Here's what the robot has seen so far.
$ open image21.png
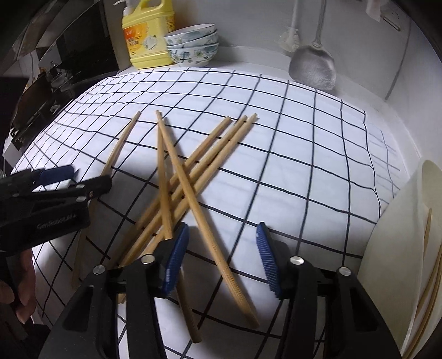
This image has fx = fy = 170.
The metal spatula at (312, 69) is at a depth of 22 cm.
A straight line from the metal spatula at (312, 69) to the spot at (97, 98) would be 45 cm long.
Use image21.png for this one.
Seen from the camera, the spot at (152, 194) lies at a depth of 14 cm.
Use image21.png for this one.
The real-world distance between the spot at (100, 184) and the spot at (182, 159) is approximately 8 cm.
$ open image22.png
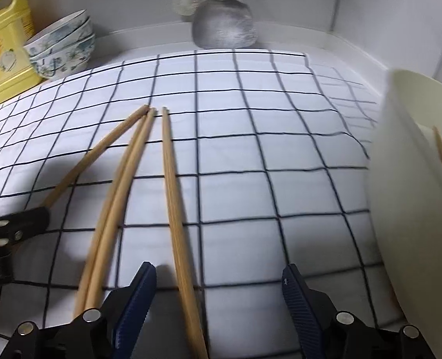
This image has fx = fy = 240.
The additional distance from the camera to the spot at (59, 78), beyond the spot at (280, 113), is 8 cm.
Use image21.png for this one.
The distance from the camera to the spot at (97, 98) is 27 cm.
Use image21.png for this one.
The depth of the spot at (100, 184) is 13 cm.
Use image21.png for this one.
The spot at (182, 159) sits 16 cm from the camera.
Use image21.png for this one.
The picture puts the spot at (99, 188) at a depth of 12 cm.
